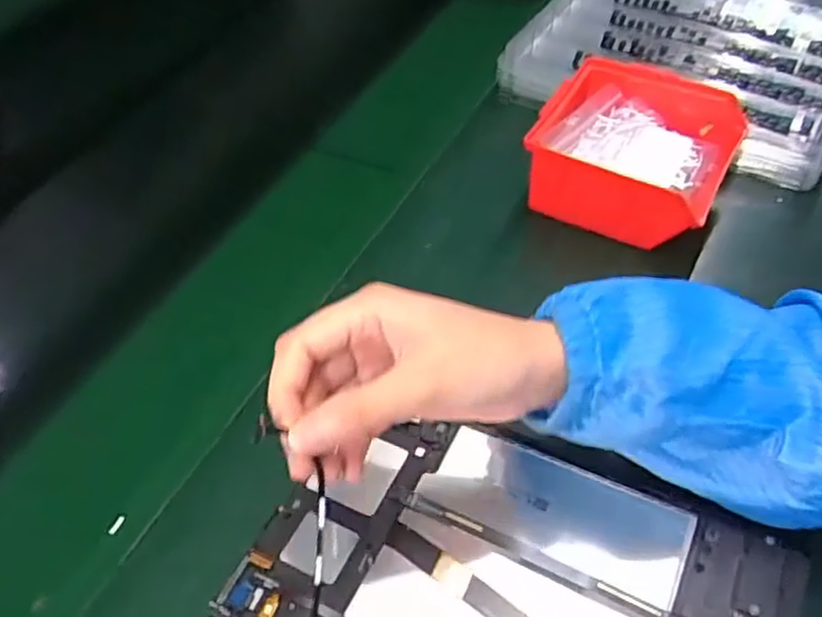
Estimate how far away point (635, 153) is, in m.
0.509
